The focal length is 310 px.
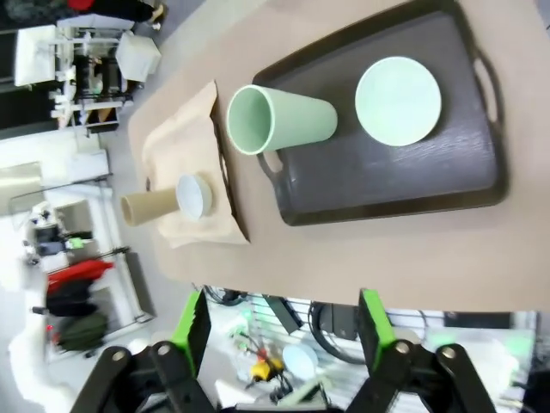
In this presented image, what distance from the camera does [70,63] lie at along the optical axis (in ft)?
7.35

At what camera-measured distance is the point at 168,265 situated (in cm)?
103.7

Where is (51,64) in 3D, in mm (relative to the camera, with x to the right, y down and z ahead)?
(-2155, -1405, 2208)

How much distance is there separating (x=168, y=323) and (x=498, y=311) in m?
3.75

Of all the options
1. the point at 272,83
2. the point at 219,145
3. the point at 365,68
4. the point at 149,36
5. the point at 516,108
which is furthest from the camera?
the point at 149,36

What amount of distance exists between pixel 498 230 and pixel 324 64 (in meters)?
0.36

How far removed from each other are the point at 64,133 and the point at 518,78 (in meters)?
4.63

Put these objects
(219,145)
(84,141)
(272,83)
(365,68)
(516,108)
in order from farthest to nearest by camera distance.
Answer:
(84,141)
(219,145)
(272,83)
(365,68)
(516,108)

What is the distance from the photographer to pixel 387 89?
40.2 centimetres

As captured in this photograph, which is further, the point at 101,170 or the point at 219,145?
the point at 101,170

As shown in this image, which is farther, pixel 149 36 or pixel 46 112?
pixel 46 112

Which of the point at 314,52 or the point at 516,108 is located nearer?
the point at 516,108

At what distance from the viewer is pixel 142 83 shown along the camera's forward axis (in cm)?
269.4

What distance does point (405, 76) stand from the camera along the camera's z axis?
0.37 m

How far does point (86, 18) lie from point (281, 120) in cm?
293.0

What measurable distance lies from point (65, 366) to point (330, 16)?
4.64m

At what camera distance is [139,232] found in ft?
11.23

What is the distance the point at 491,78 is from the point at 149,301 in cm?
420.7

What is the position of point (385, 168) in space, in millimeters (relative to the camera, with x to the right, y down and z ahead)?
(161, -64, 442)

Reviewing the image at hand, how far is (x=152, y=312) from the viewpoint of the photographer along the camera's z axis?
12.624 ft

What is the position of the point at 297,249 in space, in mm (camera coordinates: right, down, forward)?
(41, 74, 605)

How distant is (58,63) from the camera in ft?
7.54

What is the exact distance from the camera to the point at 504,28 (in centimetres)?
27.4
